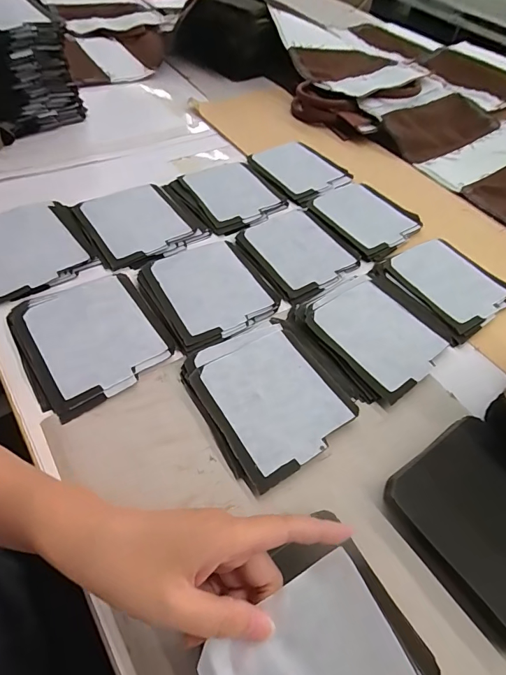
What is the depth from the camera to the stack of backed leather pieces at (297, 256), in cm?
53.2
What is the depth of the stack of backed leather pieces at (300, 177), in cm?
65.1
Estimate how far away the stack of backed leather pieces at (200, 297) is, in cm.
47.6
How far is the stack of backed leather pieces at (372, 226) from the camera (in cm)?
59.2
